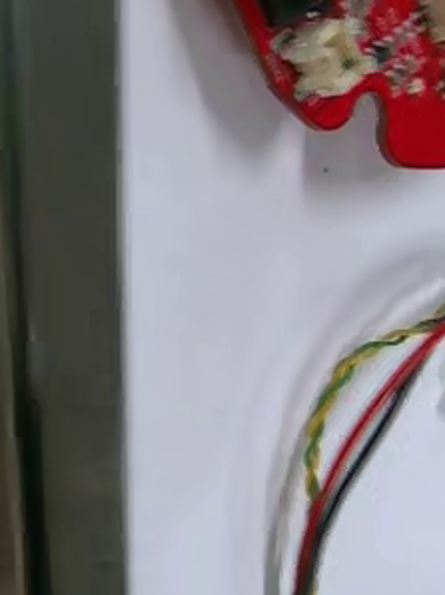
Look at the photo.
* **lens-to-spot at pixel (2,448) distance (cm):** 10.7
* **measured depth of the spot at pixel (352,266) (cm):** 14.0
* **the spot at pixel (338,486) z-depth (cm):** 15.6
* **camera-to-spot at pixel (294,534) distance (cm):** 15.1
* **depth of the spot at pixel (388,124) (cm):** 10.5
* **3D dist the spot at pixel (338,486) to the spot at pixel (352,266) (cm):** 4.4
